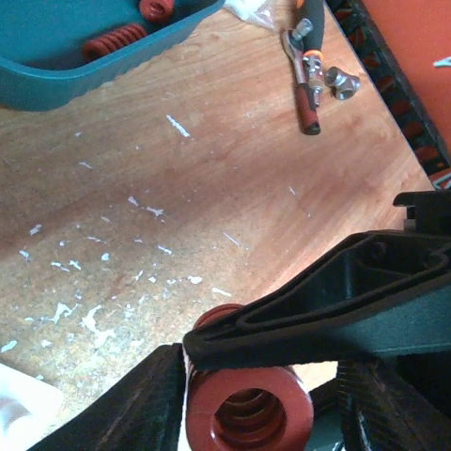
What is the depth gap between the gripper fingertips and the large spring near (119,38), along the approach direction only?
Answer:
26.2 centimeters
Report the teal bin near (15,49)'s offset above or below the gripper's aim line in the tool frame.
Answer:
7.7 centimeters up
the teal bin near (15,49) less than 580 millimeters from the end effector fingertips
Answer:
Yep
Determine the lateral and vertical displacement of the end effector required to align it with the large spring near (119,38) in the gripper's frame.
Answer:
11.5 centimeters left; 8.5 centimeters up
